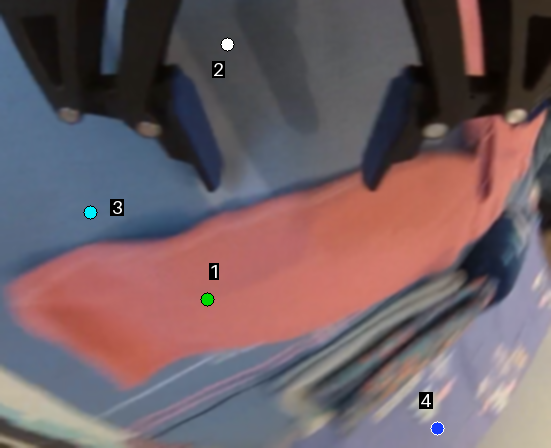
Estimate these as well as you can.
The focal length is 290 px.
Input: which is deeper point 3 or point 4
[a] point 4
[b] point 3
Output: [a] point 4
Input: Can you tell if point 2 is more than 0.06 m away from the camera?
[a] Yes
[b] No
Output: [a] Yes
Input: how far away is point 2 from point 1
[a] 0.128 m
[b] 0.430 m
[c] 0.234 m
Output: [a] 0.128 m
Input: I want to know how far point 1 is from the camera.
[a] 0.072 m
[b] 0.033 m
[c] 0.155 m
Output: [c] 0.155 m
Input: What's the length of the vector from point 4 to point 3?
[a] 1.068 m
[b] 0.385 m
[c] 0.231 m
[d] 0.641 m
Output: [a] 1.068 m
